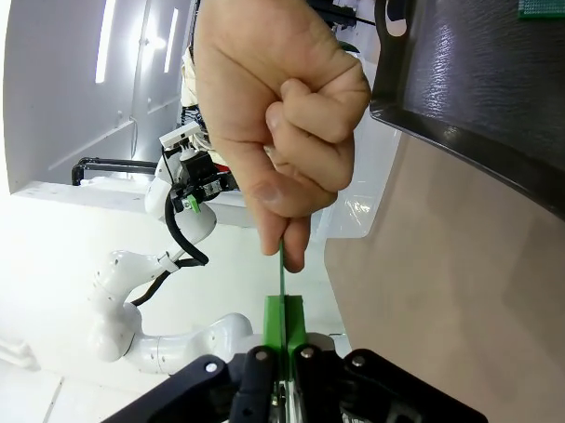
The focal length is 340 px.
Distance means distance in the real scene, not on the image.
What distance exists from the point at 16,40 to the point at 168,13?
3182mm

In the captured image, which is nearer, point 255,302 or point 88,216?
point 88,216

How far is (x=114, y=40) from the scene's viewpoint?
267.6 cm

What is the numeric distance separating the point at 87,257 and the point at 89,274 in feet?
0.44

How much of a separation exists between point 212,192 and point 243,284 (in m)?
1.50

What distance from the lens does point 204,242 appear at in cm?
189.5

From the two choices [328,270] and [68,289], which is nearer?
[328,270]

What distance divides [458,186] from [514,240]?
4.53 inches

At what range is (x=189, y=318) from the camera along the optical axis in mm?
2109

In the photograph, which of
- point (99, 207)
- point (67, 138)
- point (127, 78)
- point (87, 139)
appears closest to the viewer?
point (99, 207)

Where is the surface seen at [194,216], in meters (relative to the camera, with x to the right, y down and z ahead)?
(-0.194, 0.010, 0.719)

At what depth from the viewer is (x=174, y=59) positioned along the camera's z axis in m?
4.78

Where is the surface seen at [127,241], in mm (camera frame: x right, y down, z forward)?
(-905, 169, 1821)

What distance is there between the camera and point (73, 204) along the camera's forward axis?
1712 mm

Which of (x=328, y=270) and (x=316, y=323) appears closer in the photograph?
(x=328, y=270)

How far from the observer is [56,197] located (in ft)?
5.70

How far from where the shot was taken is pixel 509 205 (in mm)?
266

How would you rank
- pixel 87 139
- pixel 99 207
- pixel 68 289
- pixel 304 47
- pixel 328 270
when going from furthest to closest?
pixel 87 139 → pixel 68 289 → pixel 99 207 → pixel 328 270 → pixel 304 47

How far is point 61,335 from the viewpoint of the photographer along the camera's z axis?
2142mm

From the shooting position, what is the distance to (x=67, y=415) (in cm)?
206.3

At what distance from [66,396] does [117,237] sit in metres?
1.82

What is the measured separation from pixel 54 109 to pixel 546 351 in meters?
2.76

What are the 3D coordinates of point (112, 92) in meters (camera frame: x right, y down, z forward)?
(-1.715, -1.218, 2.952)
